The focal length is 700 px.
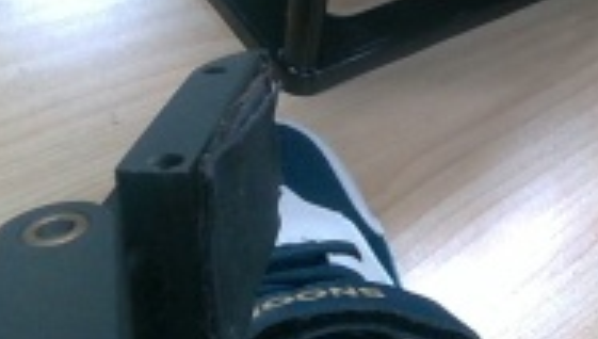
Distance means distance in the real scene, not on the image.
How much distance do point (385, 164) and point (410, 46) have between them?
72mm

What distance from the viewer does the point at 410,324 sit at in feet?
0.493

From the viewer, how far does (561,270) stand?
0.272 metres

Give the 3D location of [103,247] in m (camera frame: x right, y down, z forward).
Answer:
(-0.019, 0.008, 0.074)

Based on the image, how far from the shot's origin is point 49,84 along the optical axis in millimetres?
313

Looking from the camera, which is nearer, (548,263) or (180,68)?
(548,263)

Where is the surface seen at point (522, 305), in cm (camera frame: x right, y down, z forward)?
(8.6, 5.2, 26.1)

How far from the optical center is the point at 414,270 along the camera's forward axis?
268 millimetres

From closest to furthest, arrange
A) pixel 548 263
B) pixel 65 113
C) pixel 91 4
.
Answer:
1. pixel 548 263
2. pixel 65 113
3. pixel 91 4

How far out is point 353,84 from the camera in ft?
1.071

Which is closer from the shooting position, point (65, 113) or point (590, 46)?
point (65, 113)

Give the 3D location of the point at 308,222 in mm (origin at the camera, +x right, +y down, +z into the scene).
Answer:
(4, 16, 216)

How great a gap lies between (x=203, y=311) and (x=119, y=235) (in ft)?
0.043

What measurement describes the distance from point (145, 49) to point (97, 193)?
0.266 ft

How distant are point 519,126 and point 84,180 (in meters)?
0.190

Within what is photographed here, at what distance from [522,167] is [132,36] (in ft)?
0.623

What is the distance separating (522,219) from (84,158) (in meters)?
0.180

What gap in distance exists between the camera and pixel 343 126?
1.018 ft

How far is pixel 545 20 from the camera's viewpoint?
0.367 meters

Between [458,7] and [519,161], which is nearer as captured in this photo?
[519,161]

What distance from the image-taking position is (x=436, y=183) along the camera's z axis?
29.4cm

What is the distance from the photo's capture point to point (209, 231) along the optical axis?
8.0cm

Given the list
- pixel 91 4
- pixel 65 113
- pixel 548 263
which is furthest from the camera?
pixel 91 4
